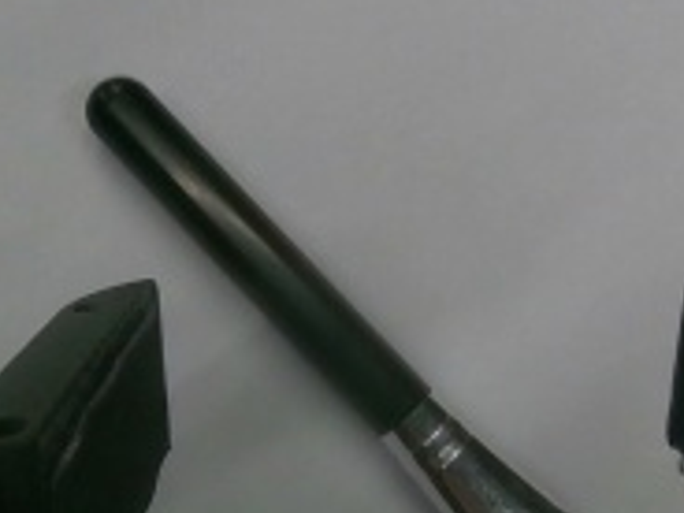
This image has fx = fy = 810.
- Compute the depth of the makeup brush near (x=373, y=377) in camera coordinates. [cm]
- Around 12.9 cm.
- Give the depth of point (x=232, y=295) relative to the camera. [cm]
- Around 13.9 cm.
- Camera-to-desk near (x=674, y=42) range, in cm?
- Around 16.7 cm.
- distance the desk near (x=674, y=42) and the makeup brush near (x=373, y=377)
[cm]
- Around 9.7 cm.
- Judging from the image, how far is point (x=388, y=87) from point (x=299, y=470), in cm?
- Around 7.2 cm.
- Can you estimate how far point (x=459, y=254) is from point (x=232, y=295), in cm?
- Around 4.2 cm.
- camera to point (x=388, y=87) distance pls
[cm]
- Around 15.4 cm.
